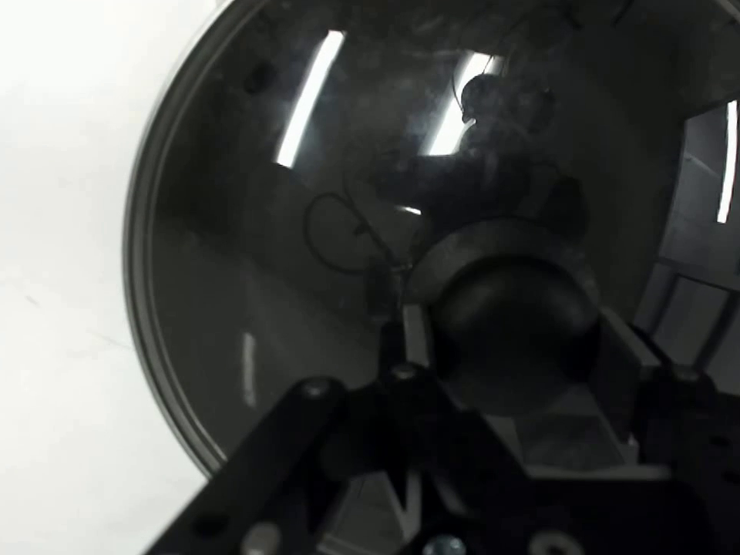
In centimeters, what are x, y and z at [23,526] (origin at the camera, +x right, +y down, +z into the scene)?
(-21.2, 15.3, 36.0)

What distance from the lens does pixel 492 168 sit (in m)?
0.20

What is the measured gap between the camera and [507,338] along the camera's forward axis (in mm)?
152

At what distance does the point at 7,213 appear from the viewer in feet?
1.03

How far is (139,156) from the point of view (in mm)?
194

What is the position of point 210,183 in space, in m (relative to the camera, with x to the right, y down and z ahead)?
(-0.056, -0.033, 0.204)

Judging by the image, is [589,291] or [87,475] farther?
[87,475]

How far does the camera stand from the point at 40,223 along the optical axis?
31.4cm

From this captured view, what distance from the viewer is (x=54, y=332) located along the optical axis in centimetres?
32.9

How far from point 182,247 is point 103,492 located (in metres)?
0.23

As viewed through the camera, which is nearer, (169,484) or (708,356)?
(708,356)

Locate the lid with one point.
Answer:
(254,230)

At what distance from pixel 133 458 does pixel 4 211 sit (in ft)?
0.52

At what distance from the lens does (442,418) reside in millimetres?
102

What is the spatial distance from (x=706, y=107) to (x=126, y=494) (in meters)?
0.36

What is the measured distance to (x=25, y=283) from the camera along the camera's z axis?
0.32 meters

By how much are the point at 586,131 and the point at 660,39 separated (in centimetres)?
3.6

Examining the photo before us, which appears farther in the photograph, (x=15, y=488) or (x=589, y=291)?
(x=15, y=488)
